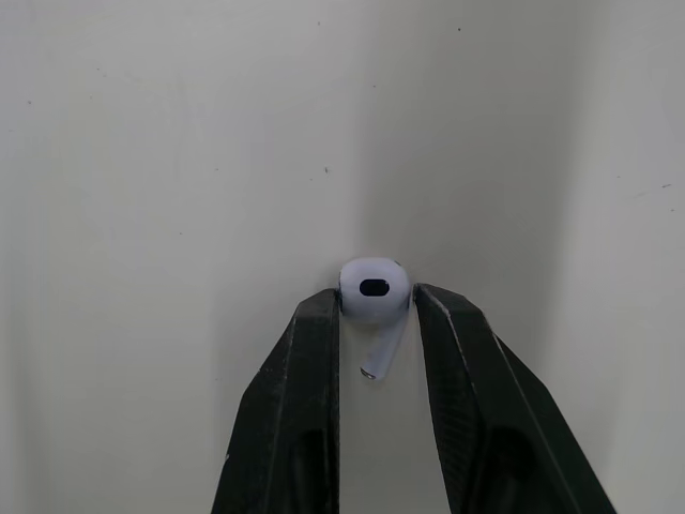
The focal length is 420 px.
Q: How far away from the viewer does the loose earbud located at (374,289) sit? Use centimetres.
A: The camera is 9 cm from the loose earbud located at (374,289).
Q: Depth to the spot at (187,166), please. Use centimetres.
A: 9 cm from the camera.
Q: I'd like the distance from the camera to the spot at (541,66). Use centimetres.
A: Approximately 9 cm.
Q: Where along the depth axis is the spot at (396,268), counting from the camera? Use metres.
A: Approximately 0.10 m.
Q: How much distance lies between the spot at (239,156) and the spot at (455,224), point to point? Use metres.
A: Straight line: 0.05 m.
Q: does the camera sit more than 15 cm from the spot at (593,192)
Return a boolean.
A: false
